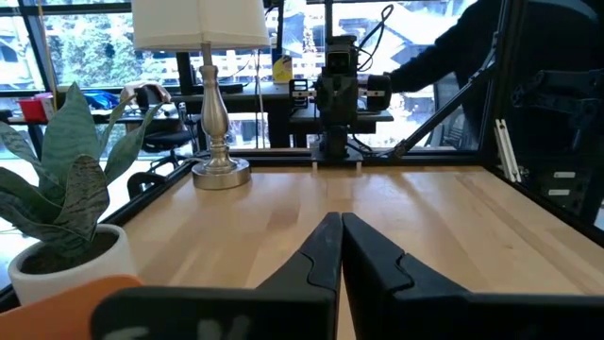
Which lies at a shorter distance from the camera: point (458, 200) or point (233, 188)? Tell me briefly. -> Should be point (458, 200).
What is the depth value of point (57, 259)? Give it in inches. Tell me briefly. -> The camera is 12.0 inches from point (57, 259).
i need the depth for point (119, 281)
Give it in inches. Tell me briefly. -> Estimated at 9.9 inches.
how far is point (458, 200) from point (143, 223) in real life
Give it in inches. Tell me briefly. -> The distance is about 21.8 inches.
